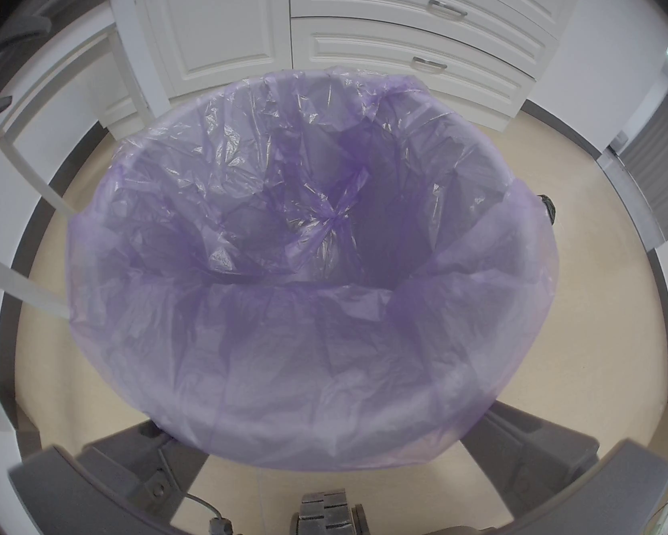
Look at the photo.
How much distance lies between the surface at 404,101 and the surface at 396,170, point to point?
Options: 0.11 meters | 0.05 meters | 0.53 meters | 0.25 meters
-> 0.05 meters
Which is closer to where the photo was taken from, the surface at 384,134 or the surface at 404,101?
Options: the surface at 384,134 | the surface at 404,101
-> the surface at 404,101
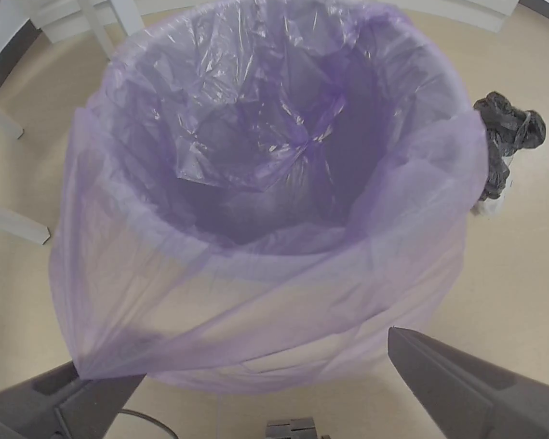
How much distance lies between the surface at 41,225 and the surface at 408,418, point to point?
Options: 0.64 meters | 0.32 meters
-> 0.64 meters
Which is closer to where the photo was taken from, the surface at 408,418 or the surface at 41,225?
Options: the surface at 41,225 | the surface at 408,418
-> the surface at 408,418
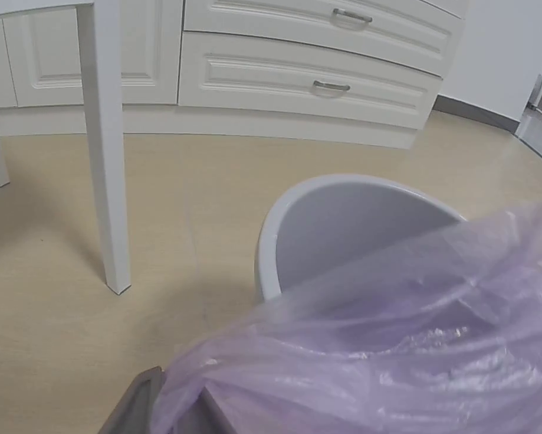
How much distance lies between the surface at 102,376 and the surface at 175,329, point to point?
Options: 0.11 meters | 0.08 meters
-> 0.11 meters
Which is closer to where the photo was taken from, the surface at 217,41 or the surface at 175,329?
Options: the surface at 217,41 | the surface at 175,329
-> the surface at 175,329
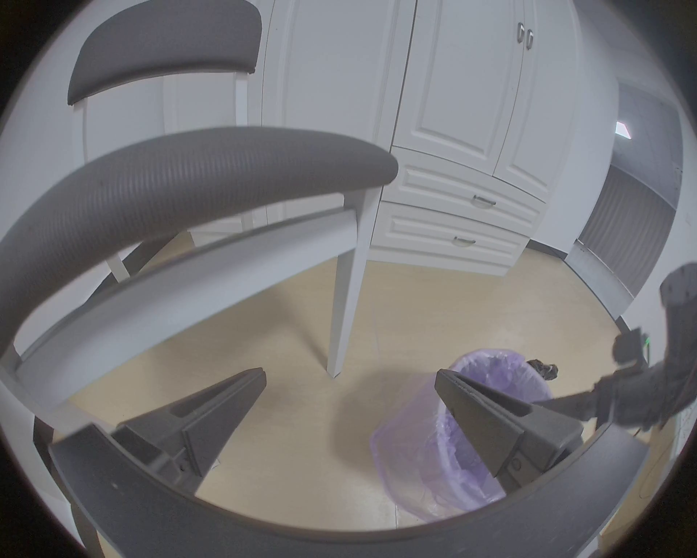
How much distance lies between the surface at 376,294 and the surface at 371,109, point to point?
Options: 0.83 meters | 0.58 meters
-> 0.58 meters
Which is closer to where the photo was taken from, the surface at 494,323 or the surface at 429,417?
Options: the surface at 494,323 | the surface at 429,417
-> the surface at 429,417
